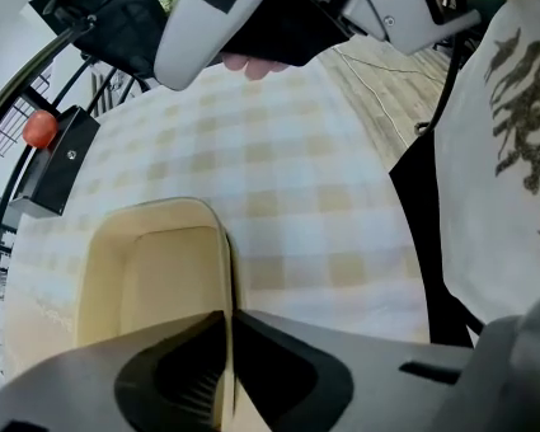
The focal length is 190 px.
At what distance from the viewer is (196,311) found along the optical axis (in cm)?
13.1

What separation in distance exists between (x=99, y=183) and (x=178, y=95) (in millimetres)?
226

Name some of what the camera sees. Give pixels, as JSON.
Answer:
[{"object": "rim wall", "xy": [228, 291]}]

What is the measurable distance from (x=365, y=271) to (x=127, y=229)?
21.0 centimetres

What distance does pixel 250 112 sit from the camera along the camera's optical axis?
0.856 feet

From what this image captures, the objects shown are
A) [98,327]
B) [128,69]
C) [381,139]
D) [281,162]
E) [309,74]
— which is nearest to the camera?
[98,327]

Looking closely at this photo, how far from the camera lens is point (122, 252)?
5.16 inches

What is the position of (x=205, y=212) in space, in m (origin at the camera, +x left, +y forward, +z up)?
(0.048, 0.138, 0.003)

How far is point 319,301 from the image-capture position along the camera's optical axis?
16.4cm

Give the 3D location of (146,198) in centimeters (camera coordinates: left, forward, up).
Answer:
(16.4, 22.3, 2.4)

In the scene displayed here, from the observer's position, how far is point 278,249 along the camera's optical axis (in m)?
0.184

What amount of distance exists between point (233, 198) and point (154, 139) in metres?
0.193

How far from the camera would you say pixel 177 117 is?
0.280 metres

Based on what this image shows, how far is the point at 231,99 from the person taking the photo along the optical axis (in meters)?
0.279

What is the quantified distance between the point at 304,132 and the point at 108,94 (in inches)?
135.35

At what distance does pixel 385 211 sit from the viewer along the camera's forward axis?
18.8 cm

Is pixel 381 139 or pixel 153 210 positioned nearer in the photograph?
pixel 153 210

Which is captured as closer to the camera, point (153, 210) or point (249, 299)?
point (153, 210)
